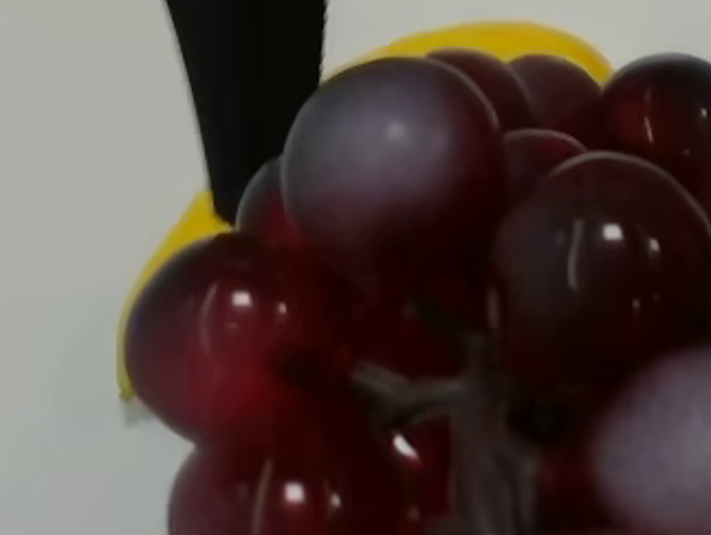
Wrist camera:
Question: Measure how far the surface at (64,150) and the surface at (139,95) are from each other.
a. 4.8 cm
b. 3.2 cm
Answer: b. 3.2 cm

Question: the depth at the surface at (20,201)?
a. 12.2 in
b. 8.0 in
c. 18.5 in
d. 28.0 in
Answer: c. 18.5 in

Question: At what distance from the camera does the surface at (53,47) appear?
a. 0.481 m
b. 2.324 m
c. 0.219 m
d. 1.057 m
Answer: a. 0.481 m

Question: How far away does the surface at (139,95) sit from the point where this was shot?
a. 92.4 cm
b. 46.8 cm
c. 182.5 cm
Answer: b. 46.8 cm

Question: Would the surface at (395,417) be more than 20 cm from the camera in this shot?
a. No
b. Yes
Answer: a. No

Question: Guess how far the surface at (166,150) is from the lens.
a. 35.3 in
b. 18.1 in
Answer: b. 18.1 in

